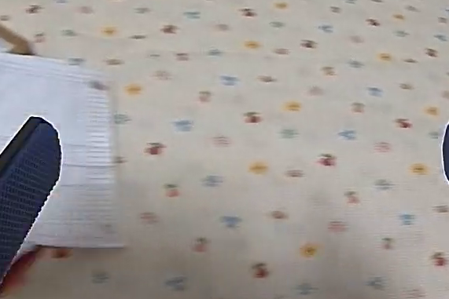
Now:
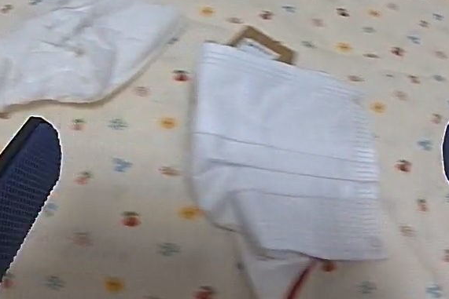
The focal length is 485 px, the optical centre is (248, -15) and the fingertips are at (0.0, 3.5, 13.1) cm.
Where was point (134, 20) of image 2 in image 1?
out of view
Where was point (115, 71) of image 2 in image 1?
out of view
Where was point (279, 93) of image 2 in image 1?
[3, 82]
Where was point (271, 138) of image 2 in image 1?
out of view
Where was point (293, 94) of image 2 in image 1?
[19, 82]
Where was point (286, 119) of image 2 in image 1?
[8, 107]
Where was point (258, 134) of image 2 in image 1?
out of view
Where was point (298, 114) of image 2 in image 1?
[23, 101]
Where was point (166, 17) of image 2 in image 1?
out of view
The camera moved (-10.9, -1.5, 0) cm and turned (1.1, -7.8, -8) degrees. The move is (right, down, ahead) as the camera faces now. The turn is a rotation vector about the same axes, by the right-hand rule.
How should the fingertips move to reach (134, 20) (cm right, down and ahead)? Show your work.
Same point in image 1: out of view, so can't triangulate
Estimated depth ~ 26.9 cm
Right of the camera ~ -6.5 cm
Down from the camera ~ 2.0 cm
Offset = (right, down, depth) - fingertips = (-6.5, 2.0, 26.9) - (0.0, 3.5, 13.1) = (-6.5, -1.5, 13.8) cm
Is that point where the fingertips would close? no
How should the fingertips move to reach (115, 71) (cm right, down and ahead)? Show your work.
Same point in image 1: out of view, so can't triangulate
Estimated depth ~ 24.3 cm
Right of the camera ~ -6.9 cm
Down from the camera ~ 4.5 cm
Offset = (right, down, depth) - fingertips = (-6.9, 4.5, 24.3) - (0.0, 3.5, 13.1) = (-6.9, 1.0, 11.2) cm
Is that point where the fingertips would close? no
